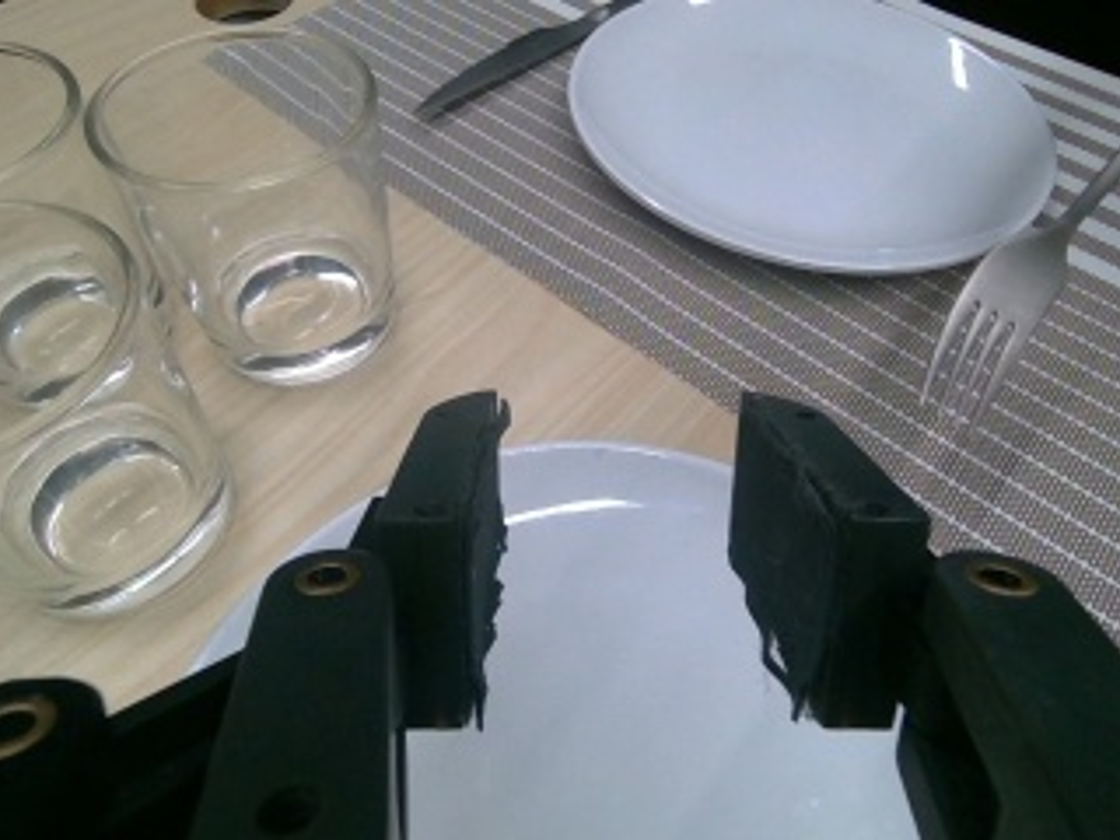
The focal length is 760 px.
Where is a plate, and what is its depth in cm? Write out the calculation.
Position in the image: (810, 127)
Edge pixels: (579, 136), (1048, 136)
Size in the image = 1048 − 579 = 469 px
Actual size ≈ 19.6 cm
Depth = focal length × actual size ÷ size in the image = 760 × 19.6 ÷ 469 = 31.8 cm
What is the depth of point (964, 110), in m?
0.335
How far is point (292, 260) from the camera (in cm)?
20.6
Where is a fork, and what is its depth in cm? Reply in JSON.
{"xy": [1016, 281], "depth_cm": 22.3}
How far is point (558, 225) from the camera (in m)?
0.298
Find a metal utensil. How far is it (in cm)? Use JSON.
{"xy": [547, 43], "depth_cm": 36.6}
